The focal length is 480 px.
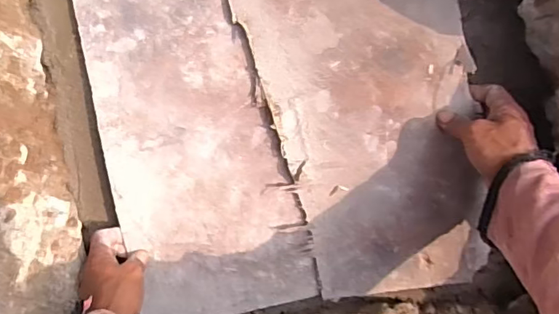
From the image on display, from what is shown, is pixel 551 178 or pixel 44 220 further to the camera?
pixel 44 220

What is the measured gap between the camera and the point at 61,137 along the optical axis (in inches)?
22.63

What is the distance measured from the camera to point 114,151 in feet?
1.821

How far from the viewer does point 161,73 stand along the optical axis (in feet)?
1.831

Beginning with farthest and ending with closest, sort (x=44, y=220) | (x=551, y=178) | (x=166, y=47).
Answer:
(x=166, y=47)
(x=44, y=220)
(x=551, y=178)

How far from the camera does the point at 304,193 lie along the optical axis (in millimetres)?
559

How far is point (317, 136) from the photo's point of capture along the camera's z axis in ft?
1.825

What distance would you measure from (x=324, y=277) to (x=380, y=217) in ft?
0.301

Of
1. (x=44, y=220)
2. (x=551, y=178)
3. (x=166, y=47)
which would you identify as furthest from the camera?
(x=166, y=47)

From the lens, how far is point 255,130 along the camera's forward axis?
1.837ft

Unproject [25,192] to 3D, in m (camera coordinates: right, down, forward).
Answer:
(-0.268, 0.038, 0.484)

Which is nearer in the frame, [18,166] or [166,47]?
[18,166]

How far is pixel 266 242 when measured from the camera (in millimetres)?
570

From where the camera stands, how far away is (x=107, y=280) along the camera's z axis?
1.543 ft

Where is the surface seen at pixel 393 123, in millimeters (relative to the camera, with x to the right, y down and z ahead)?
(121, -39, 558)

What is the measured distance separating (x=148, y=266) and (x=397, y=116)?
327 millimetres

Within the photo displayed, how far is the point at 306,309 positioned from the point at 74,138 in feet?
1.143

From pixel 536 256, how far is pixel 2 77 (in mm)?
503

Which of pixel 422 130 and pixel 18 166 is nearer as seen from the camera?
pixel 18 166

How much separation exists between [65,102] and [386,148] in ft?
1.279

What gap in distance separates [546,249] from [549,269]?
0.051 ft

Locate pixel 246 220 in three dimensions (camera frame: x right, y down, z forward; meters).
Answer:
(-0.041, 0.071, 0.566)

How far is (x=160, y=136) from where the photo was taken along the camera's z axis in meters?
0.557
